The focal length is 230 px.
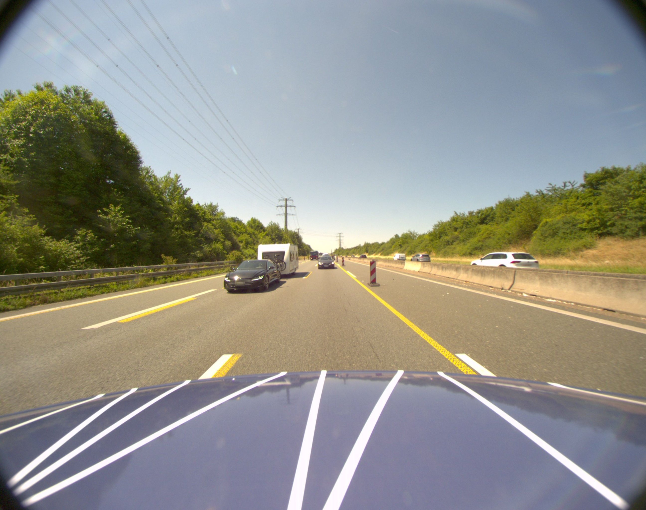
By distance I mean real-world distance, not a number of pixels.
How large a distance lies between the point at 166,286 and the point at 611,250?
4157 cm

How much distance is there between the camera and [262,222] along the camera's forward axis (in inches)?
2728

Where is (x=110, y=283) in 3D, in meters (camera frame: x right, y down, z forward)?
(-10.99, 1.34, 11.68)

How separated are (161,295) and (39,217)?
40.0ft

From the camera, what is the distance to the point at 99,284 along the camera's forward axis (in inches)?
437

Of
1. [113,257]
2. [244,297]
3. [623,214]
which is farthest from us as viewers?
[623,214]

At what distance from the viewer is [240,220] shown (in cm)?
5543

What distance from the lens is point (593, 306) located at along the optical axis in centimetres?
572

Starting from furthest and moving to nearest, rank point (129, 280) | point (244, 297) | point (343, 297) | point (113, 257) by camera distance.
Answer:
point (113, 257) → point (129, 280) → point (244, 297) → point (343, 297)

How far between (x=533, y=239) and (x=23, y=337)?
160 feet

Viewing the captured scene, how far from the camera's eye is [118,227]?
51.3 ft

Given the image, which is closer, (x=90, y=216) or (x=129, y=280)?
(x=129, y=280)

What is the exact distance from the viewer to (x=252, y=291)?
10.8 metres

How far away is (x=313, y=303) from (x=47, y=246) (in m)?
15.8

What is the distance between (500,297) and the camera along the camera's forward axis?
7.99m

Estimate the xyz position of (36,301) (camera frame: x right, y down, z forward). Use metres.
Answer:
(-10.94, 1.68, 8.61)

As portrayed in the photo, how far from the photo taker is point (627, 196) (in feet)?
85.4

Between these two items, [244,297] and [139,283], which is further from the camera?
[139,283]

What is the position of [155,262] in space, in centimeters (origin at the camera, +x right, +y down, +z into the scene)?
(-1549, 41, 2085)

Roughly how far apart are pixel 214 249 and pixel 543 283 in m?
30.5

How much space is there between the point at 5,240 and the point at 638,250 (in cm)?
4611

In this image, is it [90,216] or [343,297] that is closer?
[343,297]

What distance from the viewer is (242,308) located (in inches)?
293
